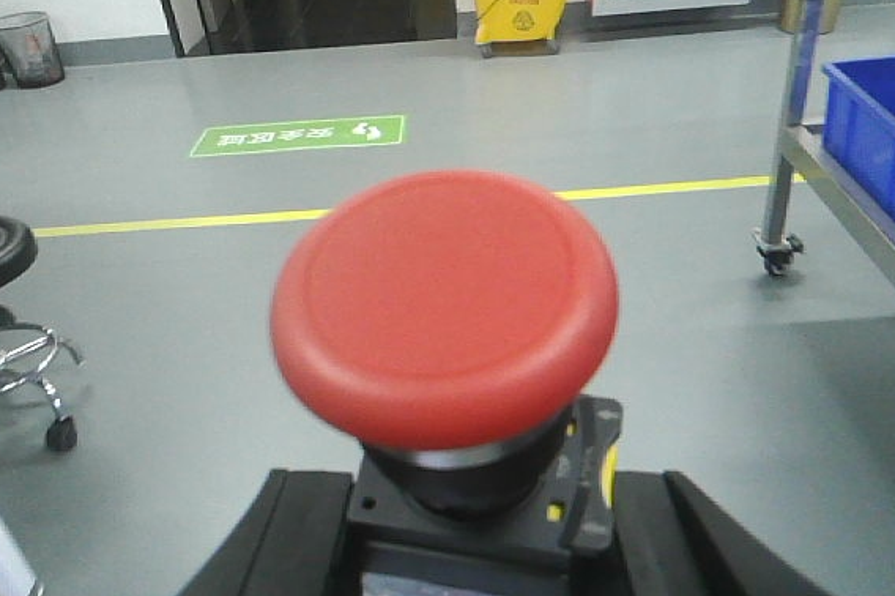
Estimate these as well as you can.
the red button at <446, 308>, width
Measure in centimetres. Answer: 4.0
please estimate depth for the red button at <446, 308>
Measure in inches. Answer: 3.5
